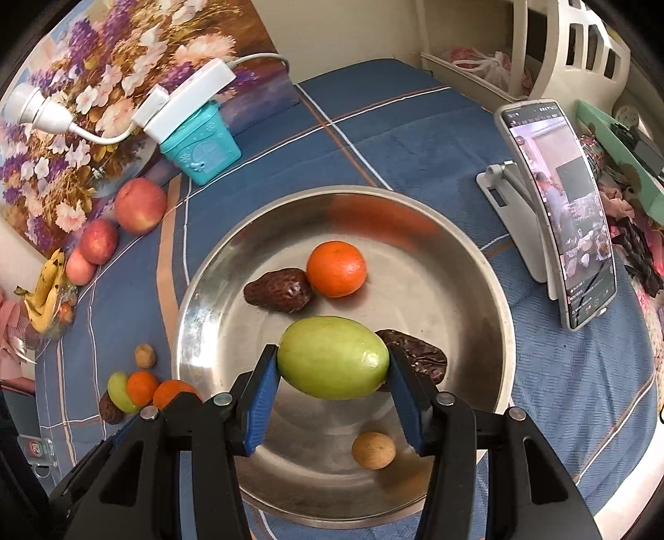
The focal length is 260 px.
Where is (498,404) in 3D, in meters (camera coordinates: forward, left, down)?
(0.104, -0.090, 0.064)

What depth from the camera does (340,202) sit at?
18.1cm

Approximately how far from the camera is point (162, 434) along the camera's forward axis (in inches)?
2.25

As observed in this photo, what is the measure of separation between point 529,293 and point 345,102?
303mm

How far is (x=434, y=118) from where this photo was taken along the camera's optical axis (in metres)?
0.226

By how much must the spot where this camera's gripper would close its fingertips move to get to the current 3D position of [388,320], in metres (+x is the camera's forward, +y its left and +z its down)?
(0.039, -0.038, -0.013)

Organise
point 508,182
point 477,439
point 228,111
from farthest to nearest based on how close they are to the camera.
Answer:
point 228,111 → point 508,182 → point 477,439

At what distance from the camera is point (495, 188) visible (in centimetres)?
17.6

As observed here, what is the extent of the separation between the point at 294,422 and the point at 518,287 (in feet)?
0.620

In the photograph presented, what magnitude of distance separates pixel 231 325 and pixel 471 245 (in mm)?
185

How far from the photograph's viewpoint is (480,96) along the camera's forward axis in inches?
9.89

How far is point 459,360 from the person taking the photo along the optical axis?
0.467ft

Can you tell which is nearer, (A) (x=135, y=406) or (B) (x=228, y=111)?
(A) (x=135, y=406)

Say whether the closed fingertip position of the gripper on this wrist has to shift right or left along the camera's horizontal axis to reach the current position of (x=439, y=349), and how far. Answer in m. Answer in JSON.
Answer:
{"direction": "right", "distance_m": 0.063}

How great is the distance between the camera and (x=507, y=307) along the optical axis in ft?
0.393

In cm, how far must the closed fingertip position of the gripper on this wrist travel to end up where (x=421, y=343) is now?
5.2

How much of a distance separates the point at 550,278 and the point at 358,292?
140 millimetres

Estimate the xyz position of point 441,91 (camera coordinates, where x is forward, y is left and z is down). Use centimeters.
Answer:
(24.4, -14.9, -26.1)

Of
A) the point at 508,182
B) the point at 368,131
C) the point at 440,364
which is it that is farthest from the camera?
the point at 368,131

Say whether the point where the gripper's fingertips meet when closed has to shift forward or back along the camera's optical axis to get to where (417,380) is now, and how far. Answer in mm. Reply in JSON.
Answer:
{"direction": "back", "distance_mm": 43}

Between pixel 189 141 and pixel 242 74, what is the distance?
0.126 meters

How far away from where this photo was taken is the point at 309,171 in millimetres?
232

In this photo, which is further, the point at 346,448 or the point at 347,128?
the point at 347,128

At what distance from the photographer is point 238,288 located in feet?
0.655

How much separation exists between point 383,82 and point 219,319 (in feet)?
1.224

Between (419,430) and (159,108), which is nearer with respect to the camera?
(419,430)

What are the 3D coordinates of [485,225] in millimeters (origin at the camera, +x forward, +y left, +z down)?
(172, -123, -47)
